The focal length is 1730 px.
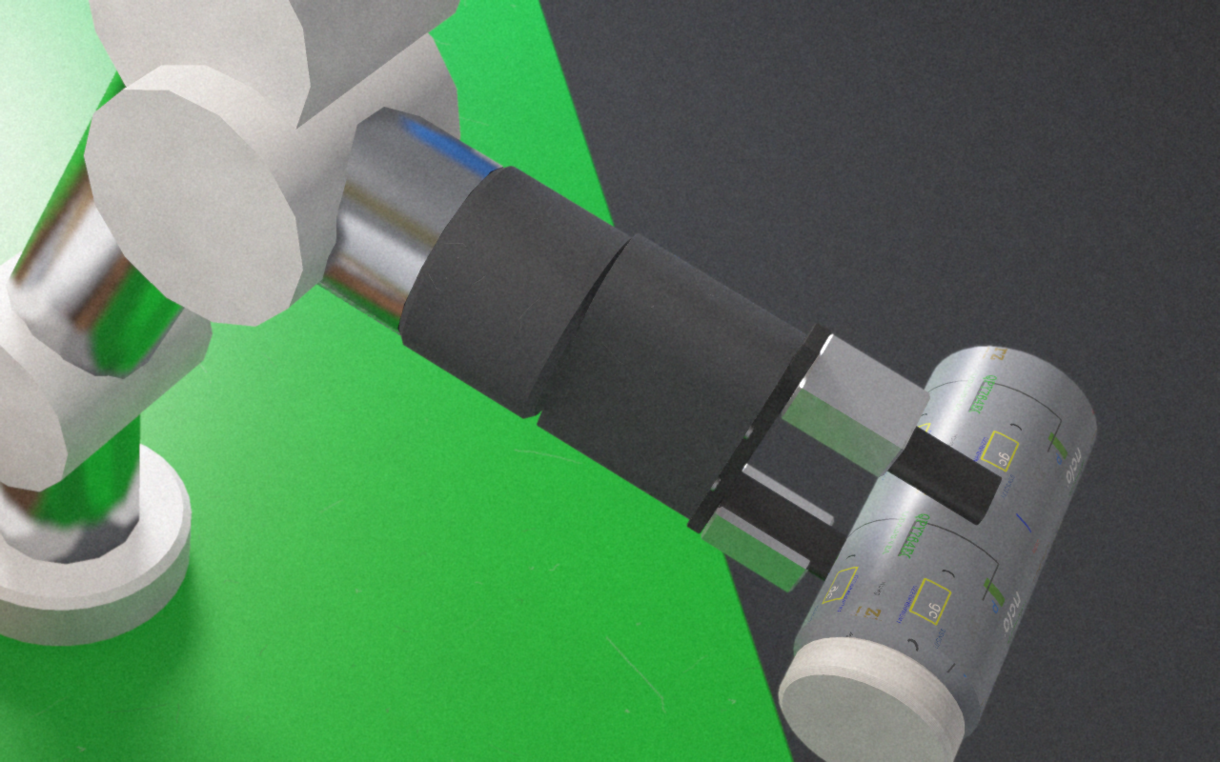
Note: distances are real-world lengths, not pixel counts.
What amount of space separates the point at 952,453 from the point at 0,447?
40.9cm

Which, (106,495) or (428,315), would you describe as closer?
(428,315)

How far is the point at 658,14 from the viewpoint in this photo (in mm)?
2629

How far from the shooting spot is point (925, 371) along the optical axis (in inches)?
84.61

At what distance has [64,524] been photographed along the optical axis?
0.783 metres

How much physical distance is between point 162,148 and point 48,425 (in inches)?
7.90

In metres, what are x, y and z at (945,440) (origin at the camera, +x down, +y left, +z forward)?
(0.020, -0.110, 0.570)

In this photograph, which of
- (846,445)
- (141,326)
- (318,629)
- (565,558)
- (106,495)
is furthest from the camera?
(565,558)

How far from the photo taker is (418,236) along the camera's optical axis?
55.4 centimetres

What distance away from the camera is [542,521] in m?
0.925

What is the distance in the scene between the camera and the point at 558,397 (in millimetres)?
585

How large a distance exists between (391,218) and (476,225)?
2.8cm

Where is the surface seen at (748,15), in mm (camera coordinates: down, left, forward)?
(-566, -215, 2678)

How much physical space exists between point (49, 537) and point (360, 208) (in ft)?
1.046

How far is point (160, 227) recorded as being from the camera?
1.871 ft

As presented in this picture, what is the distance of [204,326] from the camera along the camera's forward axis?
768 millimetres

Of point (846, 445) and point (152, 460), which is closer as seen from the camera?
point (846, 445)

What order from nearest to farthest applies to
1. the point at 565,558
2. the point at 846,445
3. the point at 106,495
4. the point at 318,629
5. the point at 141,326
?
the point at 846,445
the point at 141,326
the point at 106,495
the point at 318,629
the point at 565,558

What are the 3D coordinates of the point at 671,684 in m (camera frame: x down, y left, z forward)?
(0.152, -0.031, 0.864)

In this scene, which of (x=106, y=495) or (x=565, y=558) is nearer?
(x=106, y=495)

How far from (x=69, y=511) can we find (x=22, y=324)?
0.115 meters

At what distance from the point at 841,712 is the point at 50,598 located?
1.368ft

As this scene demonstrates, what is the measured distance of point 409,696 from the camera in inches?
32.62
